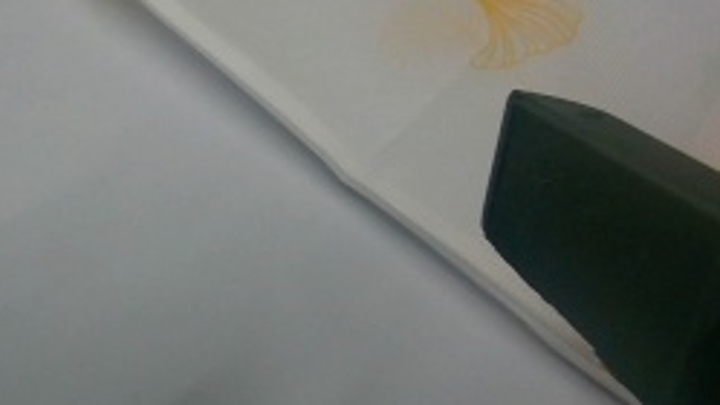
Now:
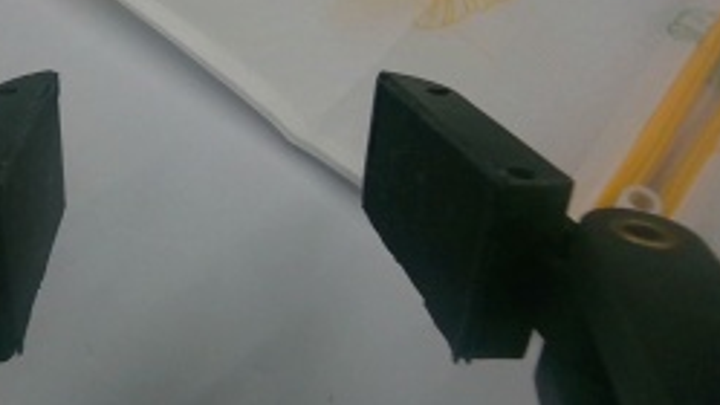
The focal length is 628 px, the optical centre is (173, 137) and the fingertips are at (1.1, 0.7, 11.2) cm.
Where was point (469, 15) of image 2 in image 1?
[529, 57]
